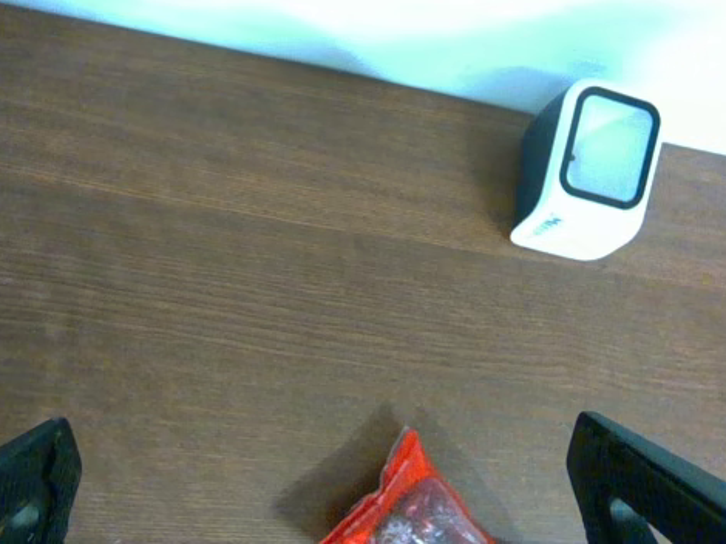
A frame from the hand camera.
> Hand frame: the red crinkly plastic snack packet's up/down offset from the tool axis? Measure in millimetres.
down: 218
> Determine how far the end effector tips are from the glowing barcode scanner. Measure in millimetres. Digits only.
377
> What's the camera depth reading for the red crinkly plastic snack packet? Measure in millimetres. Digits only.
329
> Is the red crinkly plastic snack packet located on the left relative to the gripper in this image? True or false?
False.
